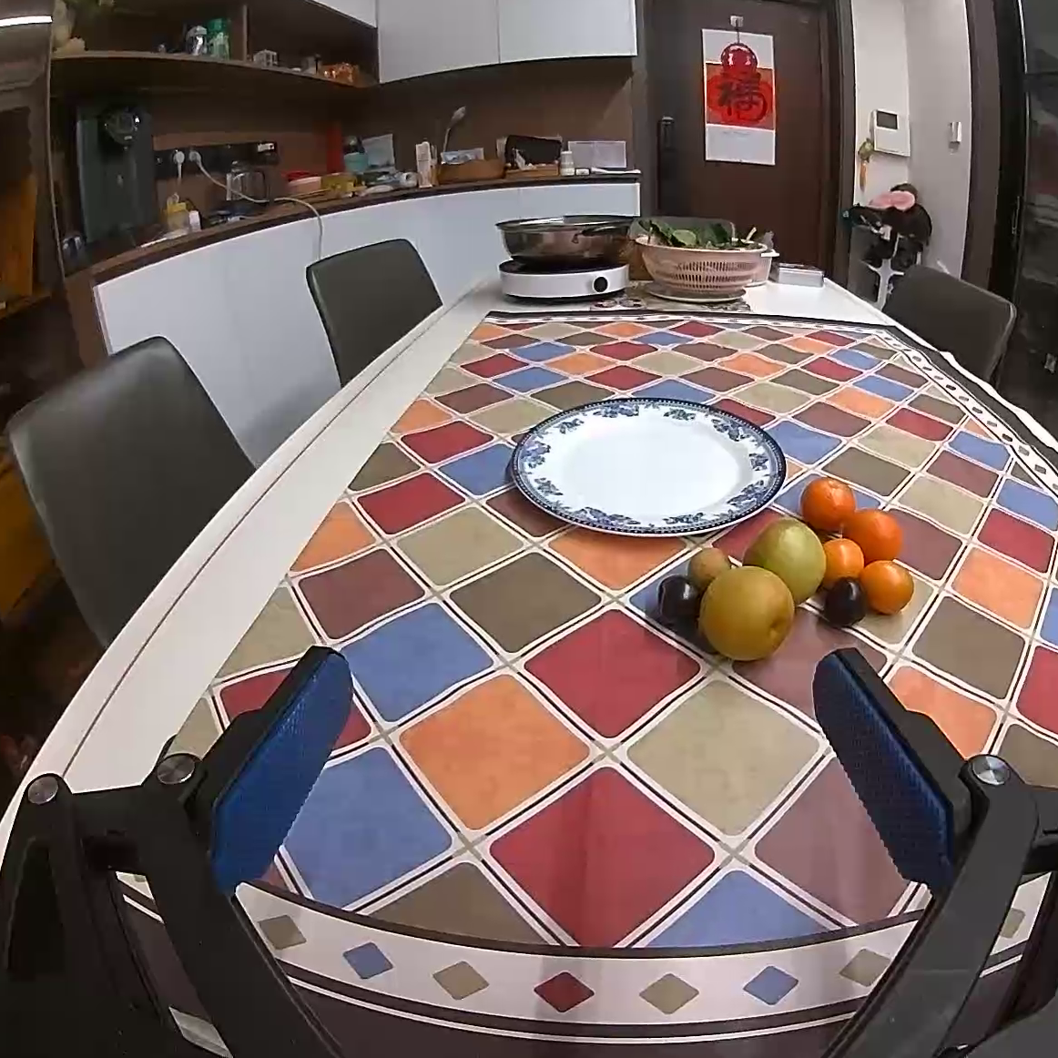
Q: For my lab report, what is the width of the yellow-green round fruit at (748, 607) (cm)?
A: 4.9cm
Q: Which is closer to the camera if you compare the small orange at (829, 501) and the yellow-green round fruit at (748, 607)?
A: The yellow-green round fruit
Q: Based on this photo, what's the distance between the yellow-green round fruit at (748, 607) and the small orange at (829, 501) (cm)?
A: 14.1cm
